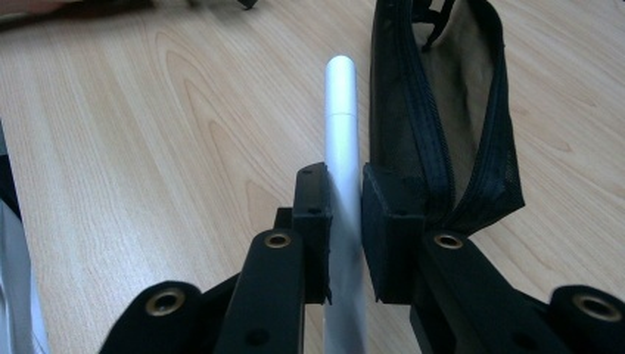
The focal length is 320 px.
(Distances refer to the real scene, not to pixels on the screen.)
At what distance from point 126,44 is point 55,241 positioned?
0.175 metres

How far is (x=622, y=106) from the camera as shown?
27.5 cm

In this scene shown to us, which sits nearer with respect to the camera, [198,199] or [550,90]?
[198,199]

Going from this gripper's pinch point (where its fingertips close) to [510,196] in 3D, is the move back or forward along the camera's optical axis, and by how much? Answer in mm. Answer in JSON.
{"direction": "forward", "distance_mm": 36}

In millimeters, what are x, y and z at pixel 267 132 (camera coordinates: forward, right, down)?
(234, -32, -32)

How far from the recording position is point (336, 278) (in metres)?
0.095

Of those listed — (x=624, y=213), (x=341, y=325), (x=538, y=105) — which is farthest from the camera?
(x=538, y=105)

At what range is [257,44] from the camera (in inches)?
11.15

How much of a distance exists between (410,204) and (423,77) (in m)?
0.103

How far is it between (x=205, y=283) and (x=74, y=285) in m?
0.070

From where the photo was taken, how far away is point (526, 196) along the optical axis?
0.722 ft

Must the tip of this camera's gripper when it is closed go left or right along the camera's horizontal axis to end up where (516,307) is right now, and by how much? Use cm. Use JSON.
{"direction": "right", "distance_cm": 2.6}

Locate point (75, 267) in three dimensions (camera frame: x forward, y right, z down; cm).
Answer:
(17.7, -13.2, 5.1)

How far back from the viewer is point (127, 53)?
26.7cm

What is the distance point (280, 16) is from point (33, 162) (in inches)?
9.14

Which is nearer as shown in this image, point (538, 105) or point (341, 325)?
point (341, 325)

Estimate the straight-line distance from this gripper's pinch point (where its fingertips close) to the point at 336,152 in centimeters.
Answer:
1.5

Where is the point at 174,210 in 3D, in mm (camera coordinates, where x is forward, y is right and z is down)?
(198, -85, 21)

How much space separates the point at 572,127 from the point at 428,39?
0.140 metres

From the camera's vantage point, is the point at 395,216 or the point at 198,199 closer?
the point at 395,216

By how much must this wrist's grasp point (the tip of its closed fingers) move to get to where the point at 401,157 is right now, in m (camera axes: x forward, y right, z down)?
(0.045, 0.035, -0.016)

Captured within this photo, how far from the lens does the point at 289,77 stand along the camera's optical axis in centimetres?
26.5

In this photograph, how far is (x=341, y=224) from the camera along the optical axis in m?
0.101

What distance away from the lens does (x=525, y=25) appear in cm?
32.9

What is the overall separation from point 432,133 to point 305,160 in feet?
0.315

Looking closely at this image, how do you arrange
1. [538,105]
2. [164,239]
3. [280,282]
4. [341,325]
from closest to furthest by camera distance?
1. [280,282]
2. [341,325]
3. [164,239]
4. [538,105]

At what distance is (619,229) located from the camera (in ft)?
0.696
